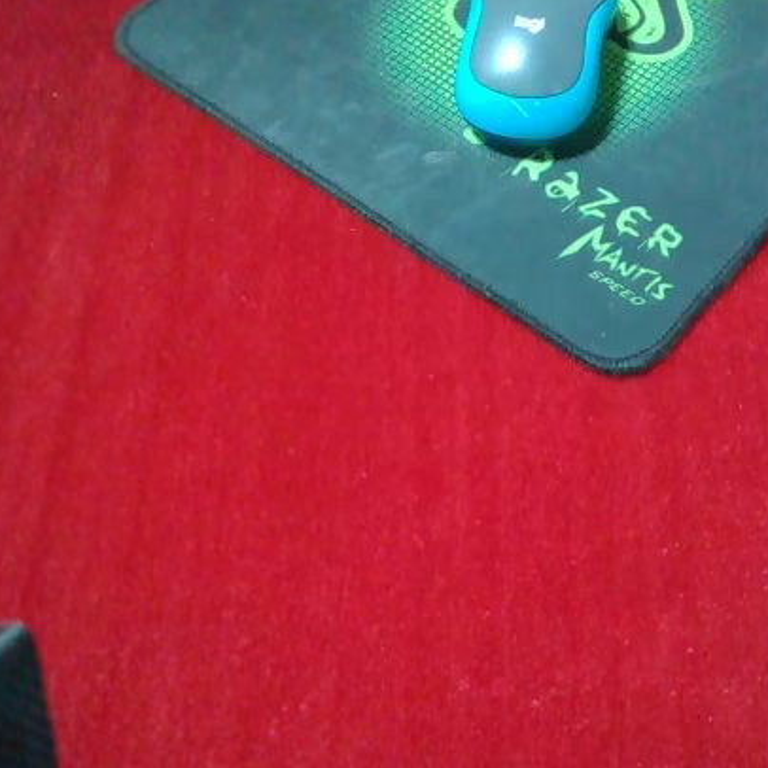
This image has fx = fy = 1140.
* **distance from fingertips to the mouse near (x=532, y=55):** 13 inches
